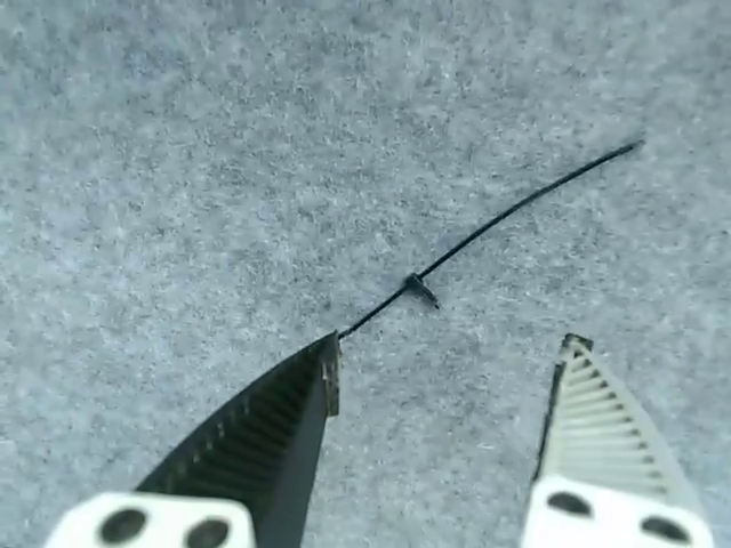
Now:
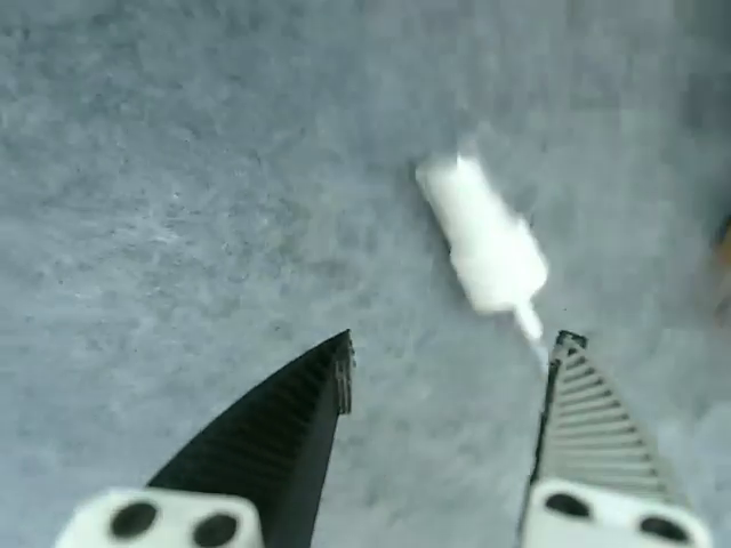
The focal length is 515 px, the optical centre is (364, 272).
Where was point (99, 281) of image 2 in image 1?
out of view
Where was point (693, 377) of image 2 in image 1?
out of view
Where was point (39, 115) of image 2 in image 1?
out of view
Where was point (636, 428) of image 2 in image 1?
on the gripper
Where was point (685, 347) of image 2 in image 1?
out of view
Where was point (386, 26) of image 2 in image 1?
out of view
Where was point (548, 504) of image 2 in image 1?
on the gripper
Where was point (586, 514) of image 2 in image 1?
on the gripper
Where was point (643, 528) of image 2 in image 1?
on the gripper
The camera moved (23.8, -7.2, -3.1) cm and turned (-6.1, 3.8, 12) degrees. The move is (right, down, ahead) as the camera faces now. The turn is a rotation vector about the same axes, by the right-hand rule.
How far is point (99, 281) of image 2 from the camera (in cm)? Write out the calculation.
Match in image 1: out of view, so can't triangulate
Depth by eye ~ 16.3 cm
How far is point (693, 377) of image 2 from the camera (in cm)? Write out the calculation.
Match in image 1: out of view, so can't triangulate
Depth by eye ~ 16.7 cm
